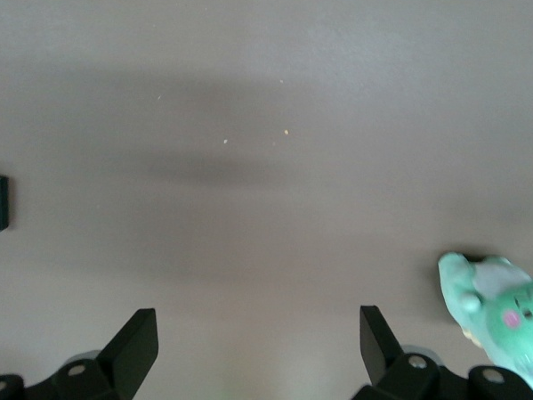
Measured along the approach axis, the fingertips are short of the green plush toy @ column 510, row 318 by 18.8 cm.
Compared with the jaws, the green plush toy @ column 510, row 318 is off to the right.
